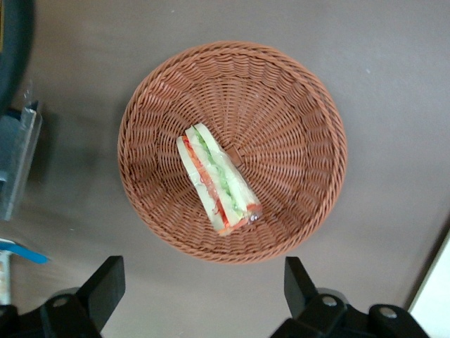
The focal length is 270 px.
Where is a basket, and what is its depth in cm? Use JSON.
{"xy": [266, 108], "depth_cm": 36.5}
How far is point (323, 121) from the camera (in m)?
0.328
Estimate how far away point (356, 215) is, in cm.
41.2
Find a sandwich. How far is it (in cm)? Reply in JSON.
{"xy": [232, 205], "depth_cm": 30.0}
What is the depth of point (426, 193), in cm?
39.4
